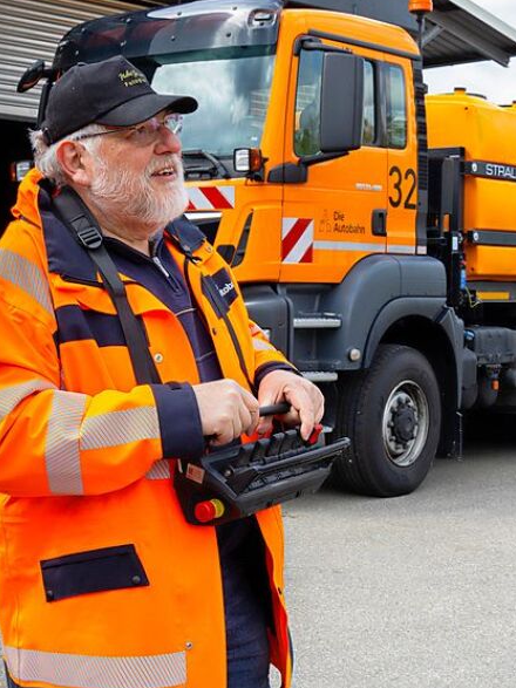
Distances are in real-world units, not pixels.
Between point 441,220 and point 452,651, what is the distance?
462 cm

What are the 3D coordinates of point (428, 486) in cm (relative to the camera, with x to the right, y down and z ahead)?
(119, 100, 890)

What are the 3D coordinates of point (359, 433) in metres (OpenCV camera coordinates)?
(0.64, 0.57, 8.05)

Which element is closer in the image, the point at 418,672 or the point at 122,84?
the point at 122,84

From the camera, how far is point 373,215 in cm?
810

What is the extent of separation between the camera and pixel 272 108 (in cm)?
750

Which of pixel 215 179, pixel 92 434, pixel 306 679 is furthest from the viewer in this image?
pixel 215 179

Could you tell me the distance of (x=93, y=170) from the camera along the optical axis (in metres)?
2.36

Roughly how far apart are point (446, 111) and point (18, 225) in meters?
7.35

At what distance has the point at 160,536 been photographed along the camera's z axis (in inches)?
85.5

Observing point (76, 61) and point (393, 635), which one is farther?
point (76, 61)

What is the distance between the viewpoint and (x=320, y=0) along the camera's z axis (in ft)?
45.1

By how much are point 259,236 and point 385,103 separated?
138cm

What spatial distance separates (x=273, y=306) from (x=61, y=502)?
17.7 ft

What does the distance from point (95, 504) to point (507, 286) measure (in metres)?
7.99

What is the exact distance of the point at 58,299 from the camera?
220 cm

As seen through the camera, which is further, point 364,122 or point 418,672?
point 364,122

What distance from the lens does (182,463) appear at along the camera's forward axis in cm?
219

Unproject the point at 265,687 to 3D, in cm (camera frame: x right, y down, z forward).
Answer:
(1, 66, 244)

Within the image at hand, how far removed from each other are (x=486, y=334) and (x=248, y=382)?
23.8ft

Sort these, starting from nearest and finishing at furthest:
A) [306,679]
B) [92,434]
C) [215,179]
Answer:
[92,434] < [306,679] < [215,179]

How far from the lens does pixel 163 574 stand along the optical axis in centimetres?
216

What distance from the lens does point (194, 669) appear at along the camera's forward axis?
219 cm
